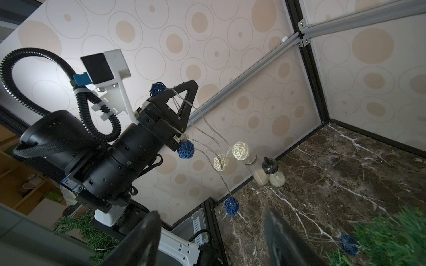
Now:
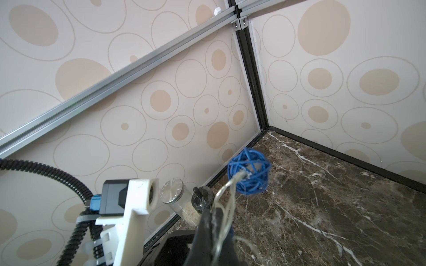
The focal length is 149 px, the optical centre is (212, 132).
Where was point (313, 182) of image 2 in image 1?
[363, 164]
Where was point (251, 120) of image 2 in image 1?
[311, 114]
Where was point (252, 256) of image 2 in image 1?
[304, 204]
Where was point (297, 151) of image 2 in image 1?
[353, 140]
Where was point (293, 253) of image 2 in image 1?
[335, 205]
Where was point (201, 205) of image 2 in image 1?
[268, 168]
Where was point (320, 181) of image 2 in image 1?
[370, 163]
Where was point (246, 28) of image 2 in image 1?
[308, 44]
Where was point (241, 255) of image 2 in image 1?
[296, 203]
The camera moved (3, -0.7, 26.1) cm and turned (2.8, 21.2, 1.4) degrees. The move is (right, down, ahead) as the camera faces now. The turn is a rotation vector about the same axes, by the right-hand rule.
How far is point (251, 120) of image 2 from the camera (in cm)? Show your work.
Match in image 1: (311, 114)
Lens distortion: small
Without the rotation = (311, 114) rotated by (-2.8, -21.2, -1.4) degrees = (244, 122)
Shift in x = 244 − 251 = -7 px, too small to triangulate
Depth by eye ≈ 66.0 cm
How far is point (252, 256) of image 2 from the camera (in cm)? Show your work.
Match in image 1: (304, 204)
Lens distortion: small, but non-square pixels can throw off triangulation
Depth by eye ≈ 35.7 cm
